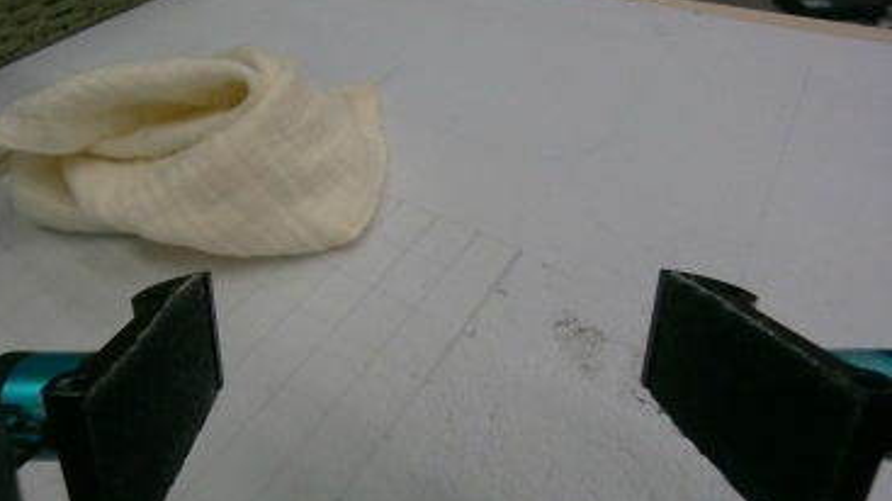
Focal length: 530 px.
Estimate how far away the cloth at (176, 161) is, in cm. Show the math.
Actual span: about 7.3 cm
Opposite edges: (176, 59), (176, 244)
Span in pixels = 244 - 59 = 185 px
Depth = focal length * actual span / span in pixels = 530 * 7.3 / 185 = 20.9 cm
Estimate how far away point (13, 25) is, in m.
0.366
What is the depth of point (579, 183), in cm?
23.9
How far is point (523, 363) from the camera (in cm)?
17.9
